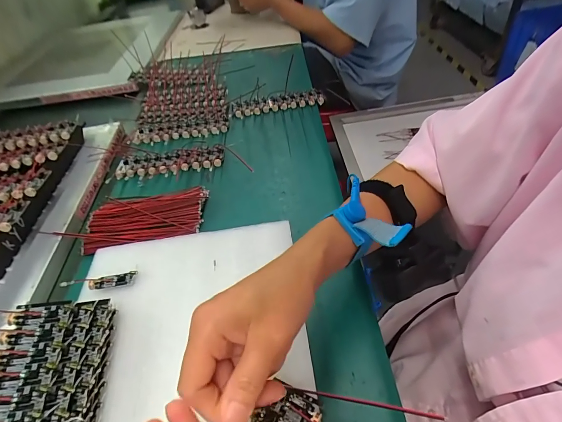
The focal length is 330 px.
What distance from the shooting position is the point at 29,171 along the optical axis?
41.5 centimetres

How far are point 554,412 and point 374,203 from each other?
0.17m

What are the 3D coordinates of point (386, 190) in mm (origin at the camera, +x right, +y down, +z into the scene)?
(90, -18, 280)

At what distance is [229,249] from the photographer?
34.7 centimetres

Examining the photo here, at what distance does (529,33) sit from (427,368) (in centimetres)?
208.8

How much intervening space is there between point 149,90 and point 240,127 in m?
0.25

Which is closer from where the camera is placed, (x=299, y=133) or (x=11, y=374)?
(x=11, y=374)

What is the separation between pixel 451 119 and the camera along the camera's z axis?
28.8cm

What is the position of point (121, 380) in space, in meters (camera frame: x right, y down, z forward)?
(-0.129, 0.137, 0.266)

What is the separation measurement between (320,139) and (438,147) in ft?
0.72

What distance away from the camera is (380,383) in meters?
0.28

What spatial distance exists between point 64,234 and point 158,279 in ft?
0.46

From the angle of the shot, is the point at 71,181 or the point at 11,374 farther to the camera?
the point at 71,181

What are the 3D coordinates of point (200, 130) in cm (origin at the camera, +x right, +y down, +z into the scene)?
(-13.1, -13.1, 53.7)

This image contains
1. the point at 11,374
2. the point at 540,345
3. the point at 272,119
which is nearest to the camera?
the point at 540,345

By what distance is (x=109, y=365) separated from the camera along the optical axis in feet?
0.89

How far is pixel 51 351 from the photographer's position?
0.819 feet

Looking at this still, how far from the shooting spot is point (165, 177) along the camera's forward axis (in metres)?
0.45

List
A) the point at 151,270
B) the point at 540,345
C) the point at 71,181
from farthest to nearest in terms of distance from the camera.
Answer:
the point at 71,181 → the point at 151,270 → the point at 540,345

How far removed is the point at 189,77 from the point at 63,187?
36.7 cm

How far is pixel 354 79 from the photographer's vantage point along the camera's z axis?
102.3cm

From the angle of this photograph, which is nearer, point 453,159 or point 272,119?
point 453,159

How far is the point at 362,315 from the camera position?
0.993 ft
